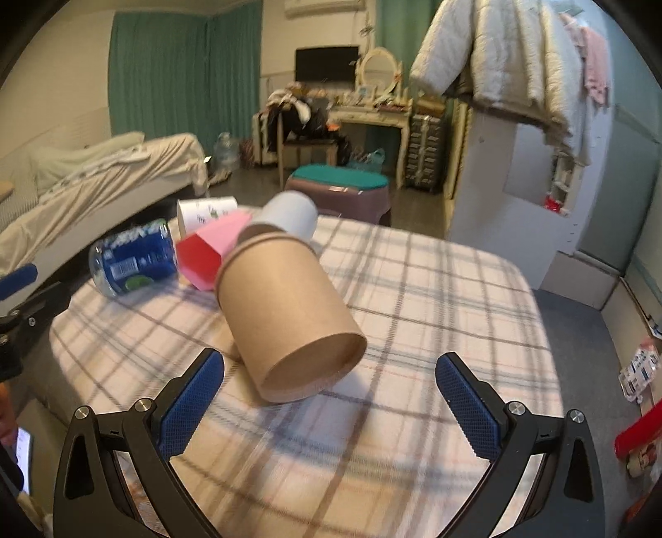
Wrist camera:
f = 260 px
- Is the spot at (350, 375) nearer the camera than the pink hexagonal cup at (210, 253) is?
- yes
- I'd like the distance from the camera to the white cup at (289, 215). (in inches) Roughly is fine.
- approximately 10 inches
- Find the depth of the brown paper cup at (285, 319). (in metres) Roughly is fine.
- approximately 0.13 metres
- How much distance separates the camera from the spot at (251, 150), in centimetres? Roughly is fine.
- approximately 260 centimetres
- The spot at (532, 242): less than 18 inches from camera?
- no
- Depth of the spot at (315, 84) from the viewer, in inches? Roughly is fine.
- approximately 85 inches
